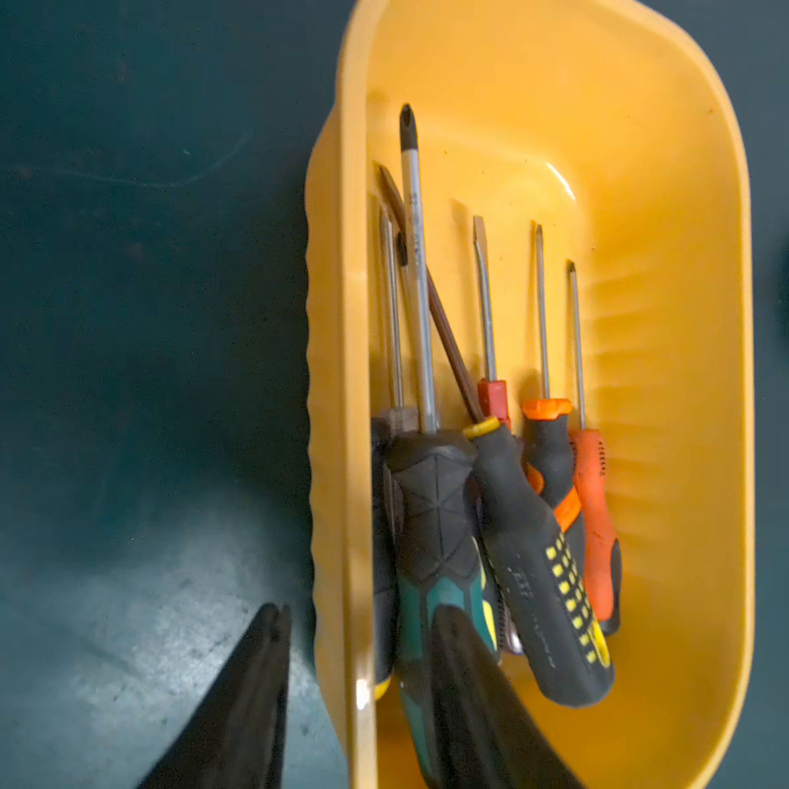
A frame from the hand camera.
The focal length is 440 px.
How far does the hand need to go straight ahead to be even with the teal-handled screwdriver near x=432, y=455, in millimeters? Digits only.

49

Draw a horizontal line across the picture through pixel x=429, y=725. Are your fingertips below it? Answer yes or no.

No.

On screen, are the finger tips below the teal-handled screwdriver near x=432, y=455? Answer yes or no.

Yes.

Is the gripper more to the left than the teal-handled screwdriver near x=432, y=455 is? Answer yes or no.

Yes.

